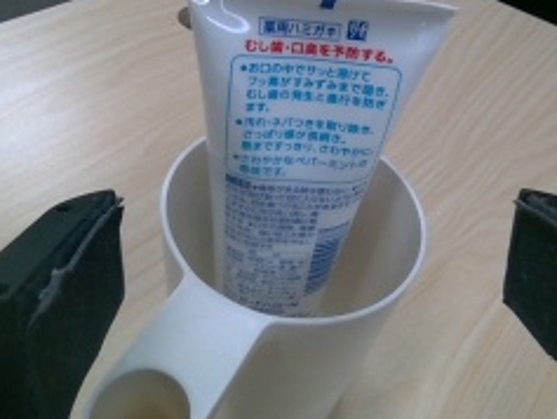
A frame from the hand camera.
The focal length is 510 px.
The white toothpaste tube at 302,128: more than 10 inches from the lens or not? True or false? false
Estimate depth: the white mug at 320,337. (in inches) Roughly 5.0 inches.
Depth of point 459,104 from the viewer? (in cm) The camera is 36.4 centimeters from point 459,104.
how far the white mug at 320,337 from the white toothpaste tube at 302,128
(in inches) Just about 2.1 inches.
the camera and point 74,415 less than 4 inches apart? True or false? false
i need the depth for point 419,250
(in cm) Depth: 14.0 centimeters.
